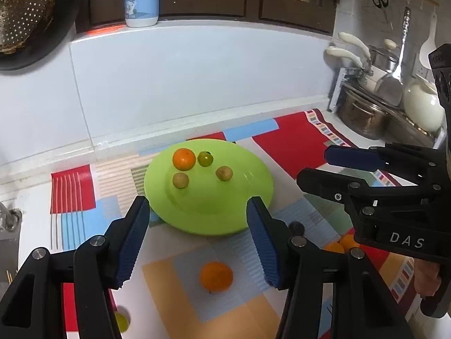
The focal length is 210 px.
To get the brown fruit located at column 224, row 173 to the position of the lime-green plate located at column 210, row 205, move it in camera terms 2.5 cm to the left, 4.7 cm down and 3.7 cm back.
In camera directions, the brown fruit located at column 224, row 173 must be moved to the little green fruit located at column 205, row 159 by 3.2 cm to the left, 2.3 cm up and 2.2 cm forward.
